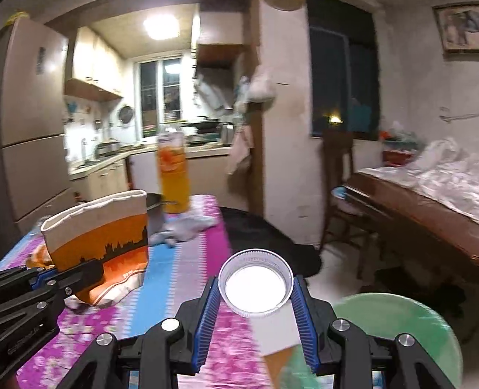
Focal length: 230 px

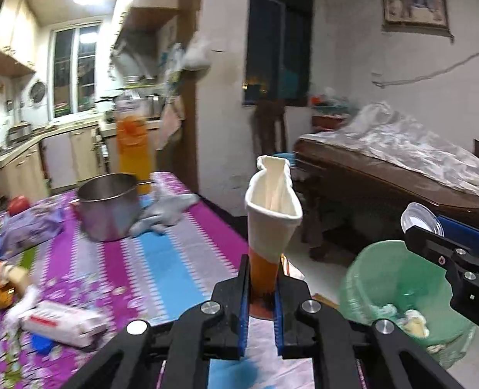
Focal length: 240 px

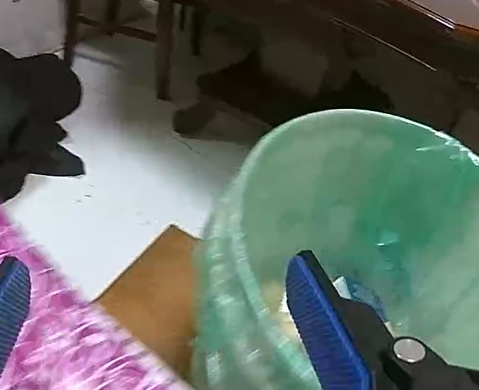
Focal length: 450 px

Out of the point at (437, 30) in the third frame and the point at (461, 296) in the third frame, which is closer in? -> the point at (461, 296) in the third frame
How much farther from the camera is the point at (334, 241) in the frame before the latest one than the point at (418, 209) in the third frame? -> 0.92 metres
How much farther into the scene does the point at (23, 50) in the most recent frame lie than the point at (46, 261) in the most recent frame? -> approximately 1.27 metres
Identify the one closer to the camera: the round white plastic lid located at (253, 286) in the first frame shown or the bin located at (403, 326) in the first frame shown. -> the round white plastic lid
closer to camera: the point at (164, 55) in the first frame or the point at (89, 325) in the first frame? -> the point at (89, 325) in the first frame
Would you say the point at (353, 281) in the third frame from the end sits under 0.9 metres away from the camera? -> nope
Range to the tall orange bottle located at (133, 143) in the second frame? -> approximately 0.51 metres
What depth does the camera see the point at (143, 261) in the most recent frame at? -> approximately 0.50 metres
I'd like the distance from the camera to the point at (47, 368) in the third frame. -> approximately 0.16 metres
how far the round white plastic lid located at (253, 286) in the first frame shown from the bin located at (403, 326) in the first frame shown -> approximately 0.34 metres
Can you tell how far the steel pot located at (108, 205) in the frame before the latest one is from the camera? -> approximately 0.37 metres
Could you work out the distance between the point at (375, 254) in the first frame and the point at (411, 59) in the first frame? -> approximately 1.79 metres
